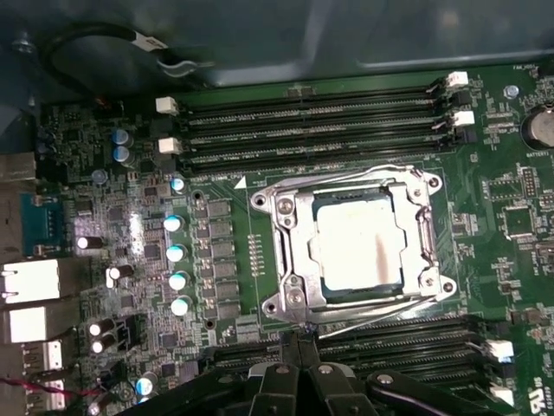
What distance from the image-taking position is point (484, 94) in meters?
0.193

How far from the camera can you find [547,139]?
0.186 metres

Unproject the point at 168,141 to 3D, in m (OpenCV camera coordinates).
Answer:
(-0.052, -0.034, 0.165)

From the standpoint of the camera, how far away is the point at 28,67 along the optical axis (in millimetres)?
139

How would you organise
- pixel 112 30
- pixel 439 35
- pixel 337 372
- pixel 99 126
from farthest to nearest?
pixel 99 126
pixel 439 35
pixel 112 30
pixel 337 372

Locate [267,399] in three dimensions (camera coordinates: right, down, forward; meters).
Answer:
(-0.002, 0.049, 0.089)

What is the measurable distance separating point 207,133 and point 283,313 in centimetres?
10.2

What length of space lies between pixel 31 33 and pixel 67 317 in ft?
0.404

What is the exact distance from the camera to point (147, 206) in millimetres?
181

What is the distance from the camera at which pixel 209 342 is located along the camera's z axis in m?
0.177

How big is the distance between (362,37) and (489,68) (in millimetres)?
90

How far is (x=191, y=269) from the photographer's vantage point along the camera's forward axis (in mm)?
180

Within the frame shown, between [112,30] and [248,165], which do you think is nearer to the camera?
[112,30]

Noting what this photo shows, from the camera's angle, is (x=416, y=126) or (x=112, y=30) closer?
(x=112, y=30)

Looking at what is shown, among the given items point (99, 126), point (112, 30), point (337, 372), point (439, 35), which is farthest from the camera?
point (99, 126)

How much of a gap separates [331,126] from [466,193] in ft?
0.274

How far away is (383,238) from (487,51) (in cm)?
11.6

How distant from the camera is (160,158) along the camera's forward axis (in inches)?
6.87

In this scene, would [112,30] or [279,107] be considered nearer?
[112,30]

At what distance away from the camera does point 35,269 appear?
14.7cm

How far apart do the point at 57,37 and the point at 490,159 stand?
8.41 inches

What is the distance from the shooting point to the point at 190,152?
17.7cm

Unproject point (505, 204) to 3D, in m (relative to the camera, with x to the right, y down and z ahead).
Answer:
(0.128, -0.005, 0.189)
